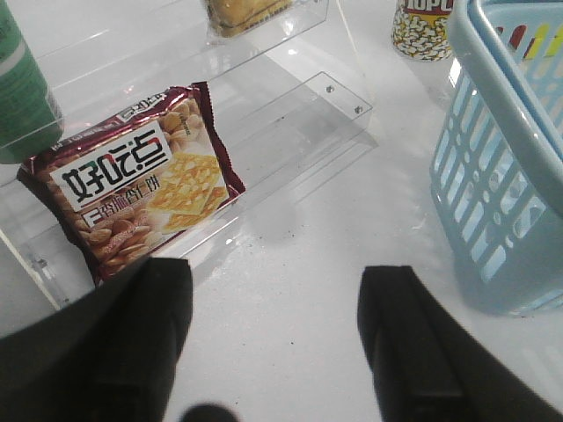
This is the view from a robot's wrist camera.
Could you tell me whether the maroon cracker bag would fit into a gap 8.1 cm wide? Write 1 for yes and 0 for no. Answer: 0
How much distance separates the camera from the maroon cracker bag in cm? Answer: About 32.1 cm.
